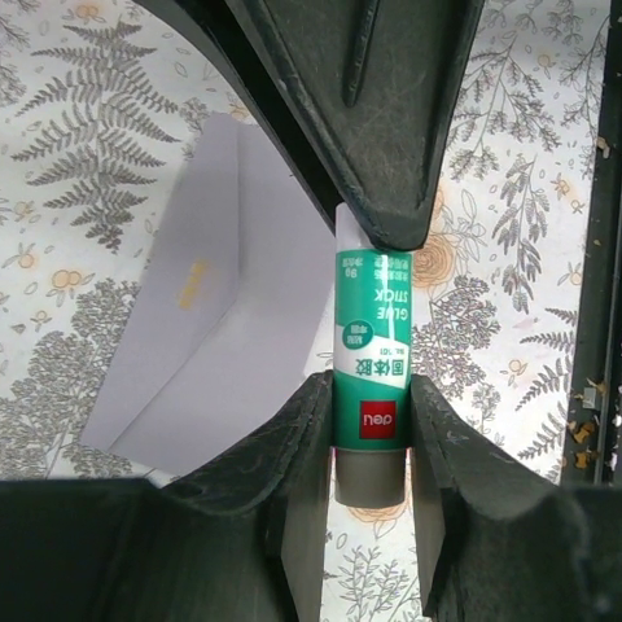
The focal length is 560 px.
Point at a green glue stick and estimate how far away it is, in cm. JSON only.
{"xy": [371, 271], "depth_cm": 13.2}
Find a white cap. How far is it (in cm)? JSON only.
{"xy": [367, 469], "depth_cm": 13.1}
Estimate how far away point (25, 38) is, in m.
0.358
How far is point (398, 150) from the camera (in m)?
0.127
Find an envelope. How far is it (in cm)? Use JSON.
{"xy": [206, 366], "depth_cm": 33.5}
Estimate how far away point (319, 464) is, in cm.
10.5
